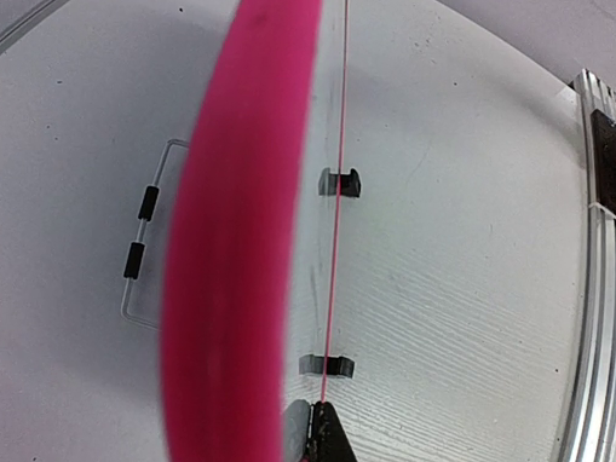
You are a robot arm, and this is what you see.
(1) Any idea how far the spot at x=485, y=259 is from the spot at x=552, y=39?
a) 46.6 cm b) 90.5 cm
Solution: a
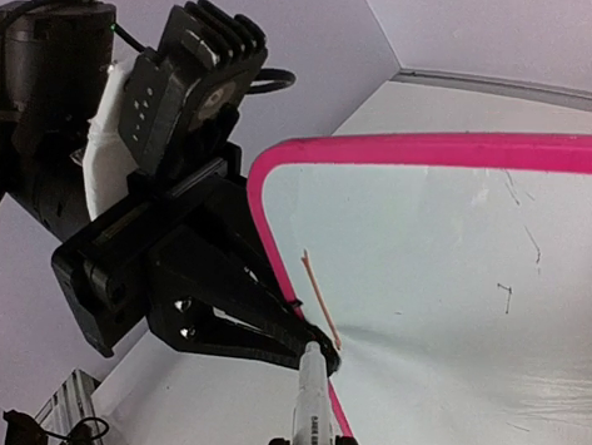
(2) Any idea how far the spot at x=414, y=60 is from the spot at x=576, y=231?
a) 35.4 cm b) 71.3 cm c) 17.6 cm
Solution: b
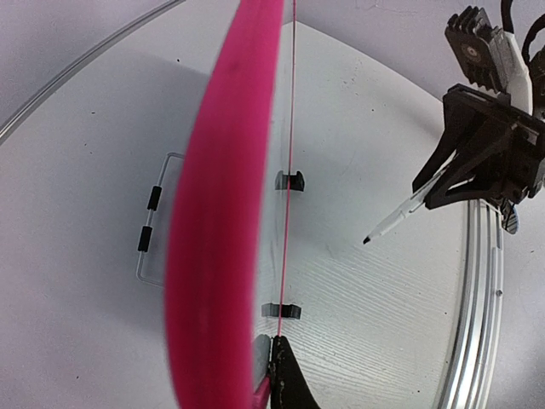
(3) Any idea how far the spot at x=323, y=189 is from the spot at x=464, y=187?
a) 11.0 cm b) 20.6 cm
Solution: b
